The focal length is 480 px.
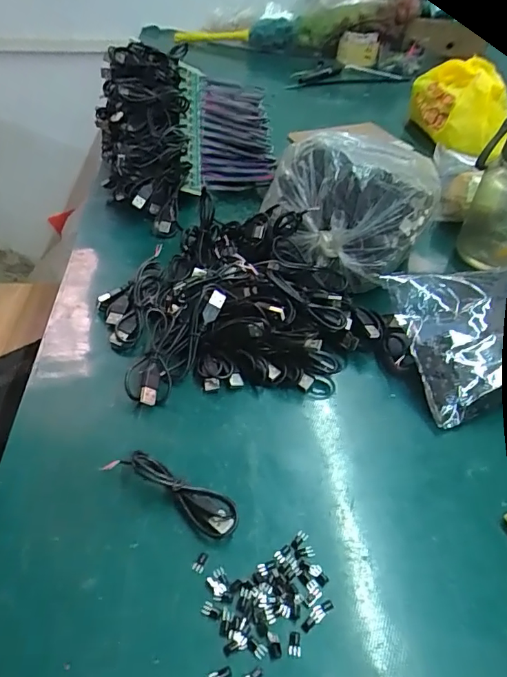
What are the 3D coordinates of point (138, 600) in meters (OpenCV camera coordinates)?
(-0.068, 0.154, 0.283)

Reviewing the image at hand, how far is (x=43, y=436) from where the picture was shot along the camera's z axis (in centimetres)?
35.7

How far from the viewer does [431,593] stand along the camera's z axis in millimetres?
300

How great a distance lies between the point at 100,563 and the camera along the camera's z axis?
0.29 m

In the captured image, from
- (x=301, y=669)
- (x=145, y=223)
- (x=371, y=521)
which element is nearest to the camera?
(x=301, y=669)

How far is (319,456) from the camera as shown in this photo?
1.198ft

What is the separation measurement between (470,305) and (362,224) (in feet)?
0.39

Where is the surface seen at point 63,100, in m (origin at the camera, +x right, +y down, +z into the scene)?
(-0.417, -0.522, 1.057)

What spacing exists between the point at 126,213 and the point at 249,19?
2.233 ft

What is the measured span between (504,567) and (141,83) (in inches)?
22.98

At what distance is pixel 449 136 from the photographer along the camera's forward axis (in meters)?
0.74

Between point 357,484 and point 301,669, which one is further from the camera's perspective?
point 357,484

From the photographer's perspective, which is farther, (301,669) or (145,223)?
(145,223)

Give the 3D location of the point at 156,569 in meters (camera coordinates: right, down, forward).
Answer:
(-0.060, 0.142, 0.296)

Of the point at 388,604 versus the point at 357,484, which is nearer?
the point at 388,604

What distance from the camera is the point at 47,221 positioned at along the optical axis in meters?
1.51

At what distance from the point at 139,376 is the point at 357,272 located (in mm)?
236

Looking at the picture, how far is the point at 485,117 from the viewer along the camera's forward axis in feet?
2.30

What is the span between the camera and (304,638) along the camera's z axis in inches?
10.89

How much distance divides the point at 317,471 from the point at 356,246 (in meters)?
0.22

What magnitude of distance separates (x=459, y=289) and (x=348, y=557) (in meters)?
0.25

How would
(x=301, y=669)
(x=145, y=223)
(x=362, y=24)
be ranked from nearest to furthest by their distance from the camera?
(x=301, y=669) < (x=145, y=223) < (x=362, y=24)

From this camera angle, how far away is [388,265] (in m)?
0.48
